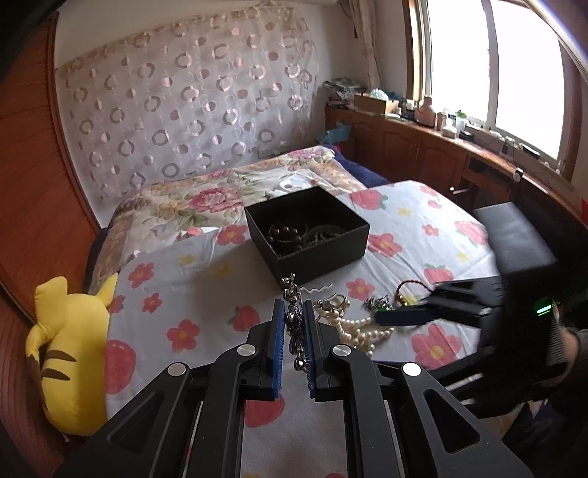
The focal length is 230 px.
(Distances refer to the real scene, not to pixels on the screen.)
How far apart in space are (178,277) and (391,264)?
0.307 m

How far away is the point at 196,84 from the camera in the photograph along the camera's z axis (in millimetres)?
1360

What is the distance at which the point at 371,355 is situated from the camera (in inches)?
7.86

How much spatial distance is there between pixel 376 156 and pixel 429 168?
516mm

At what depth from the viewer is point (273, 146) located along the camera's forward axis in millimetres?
2012

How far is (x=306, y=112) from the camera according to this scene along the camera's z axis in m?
1.902

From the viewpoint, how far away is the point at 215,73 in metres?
1.363

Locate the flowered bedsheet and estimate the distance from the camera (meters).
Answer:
(191, 287), 0.285 meters

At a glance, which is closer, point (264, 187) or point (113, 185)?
point (264, 187)

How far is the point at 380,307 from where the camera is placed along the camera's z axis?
0.244 metres

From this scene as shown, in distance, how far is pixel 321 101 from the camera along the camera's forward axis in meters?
1.902

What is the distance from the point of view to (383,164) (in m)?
1.621

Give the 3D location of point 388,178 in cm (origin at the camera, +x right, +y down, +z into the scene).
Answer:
(75.9, -56.9, 162.5)

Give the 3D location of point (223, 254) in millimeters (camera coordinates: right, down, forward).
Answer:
(-107, 6, 332)

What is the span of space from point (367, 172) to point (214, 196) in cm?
82.6

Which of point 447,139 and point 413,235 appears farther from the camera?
point 447,139

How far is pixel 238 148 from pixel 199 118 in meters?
0.474

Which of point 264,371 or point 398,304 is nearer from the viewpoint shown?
point 264,371
